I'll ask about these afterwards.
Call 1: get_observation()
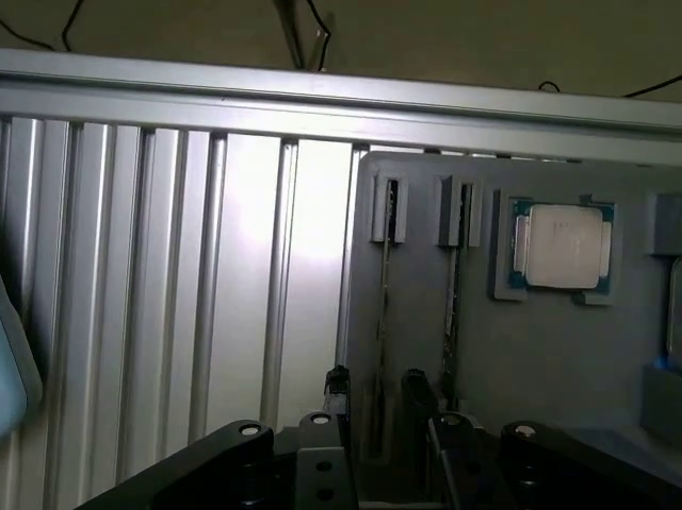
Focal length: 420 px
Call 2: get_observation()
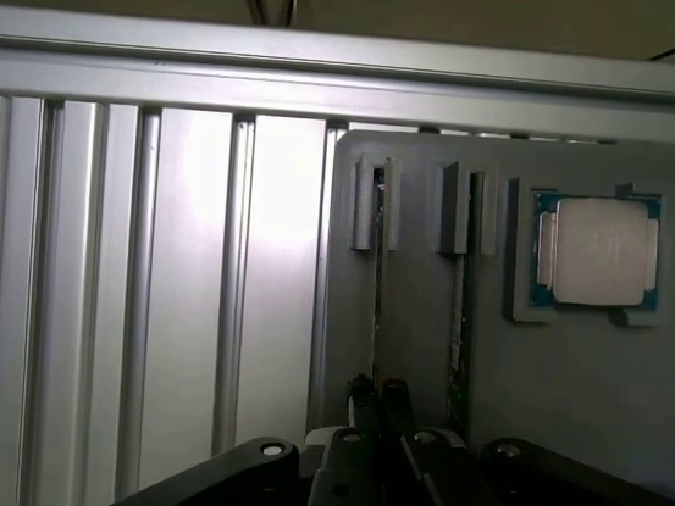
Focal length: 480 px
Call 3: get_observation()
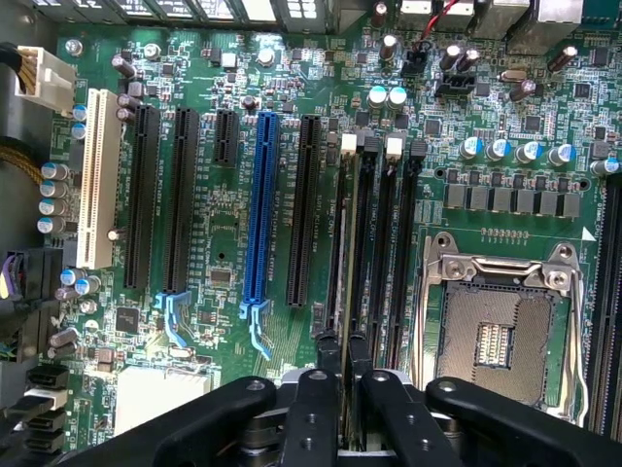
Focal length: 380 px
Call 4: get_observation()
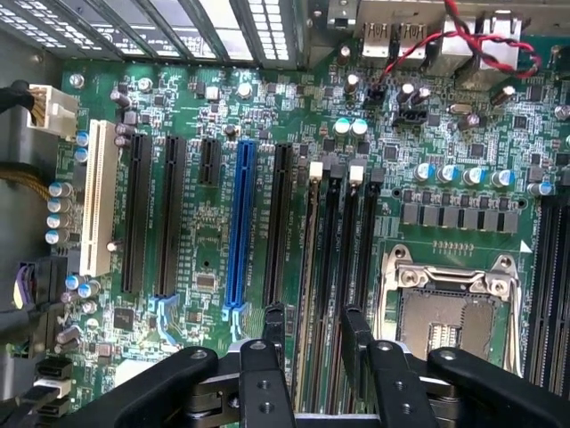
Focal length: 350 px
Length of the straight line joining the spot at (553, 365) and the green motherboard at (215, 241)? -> about 0.194 m
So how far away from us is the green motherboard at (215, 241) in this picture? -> about 0.200 m
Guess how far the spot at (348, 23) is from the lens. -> about 0.165 m
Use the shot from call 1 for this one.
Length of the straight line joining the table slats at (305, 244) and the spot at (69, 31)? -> about 1.235 m
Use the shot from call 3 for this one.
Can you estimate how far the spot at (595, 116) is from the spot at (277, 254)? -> about 0.162 m
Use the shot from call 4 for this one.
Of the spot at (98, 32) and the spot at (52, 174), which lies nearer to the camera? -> the spot at (98, 32)
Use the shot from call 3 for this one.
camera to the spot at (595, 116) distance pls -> about 0.176 m
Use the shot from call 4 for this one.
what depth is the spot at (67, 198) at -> about 0.204 m
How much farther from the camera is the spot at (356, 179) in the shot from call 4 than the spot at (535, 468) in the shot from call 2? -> 0.079 m
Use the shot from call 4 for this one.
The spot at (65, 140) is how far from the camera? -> about 0.205 m
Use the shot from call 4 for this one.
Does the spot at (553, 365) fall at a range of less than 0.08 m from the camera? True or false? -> false
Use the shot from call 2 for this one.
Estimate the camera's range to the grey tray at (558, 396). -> about 0.199 m
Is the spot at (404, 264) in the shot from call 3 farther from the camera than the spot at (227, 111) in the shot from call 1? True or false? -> false
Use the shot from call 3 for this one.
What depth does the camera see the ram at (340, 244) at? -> about 0.184 m
